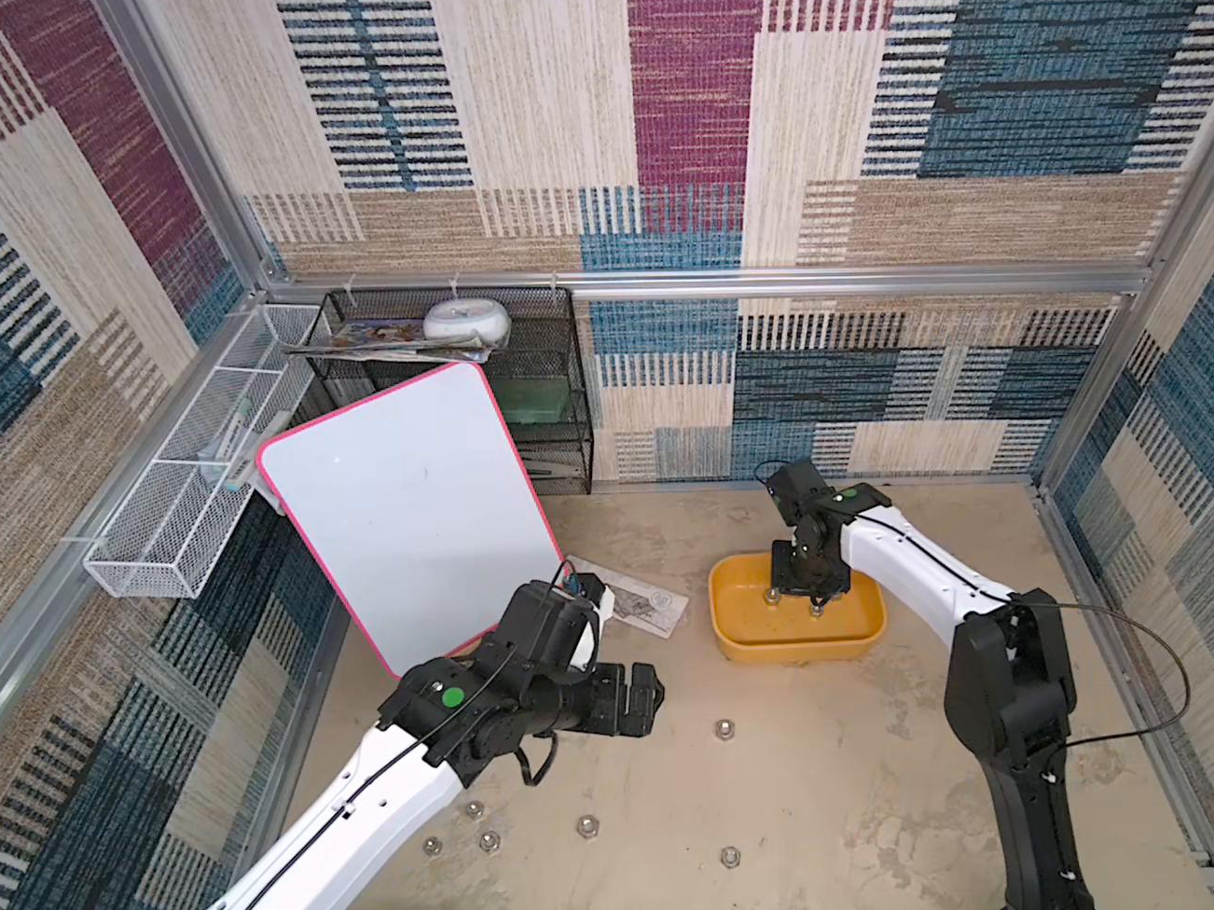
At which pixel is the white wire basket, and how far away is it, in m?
(159, 539), 0.714 m
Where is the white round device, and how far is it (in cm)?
(447, 318), 91.5 cm
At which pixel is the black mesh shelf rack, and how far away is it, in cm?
(365, 351), 80.7 cm
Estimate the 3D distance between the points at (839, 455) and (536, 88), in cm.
71.6
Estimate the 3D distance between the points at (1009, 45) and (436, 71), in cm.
61.7
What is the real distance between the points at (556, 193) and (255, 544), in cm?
60.3
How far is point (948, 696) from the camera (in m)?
0.62
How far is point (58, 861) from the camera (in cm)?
64.1
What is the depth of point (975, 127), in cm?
82.6
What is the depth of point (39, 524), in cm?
62.5
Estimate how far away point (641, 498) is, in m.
1.23
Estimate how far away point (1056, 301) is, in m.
1.01
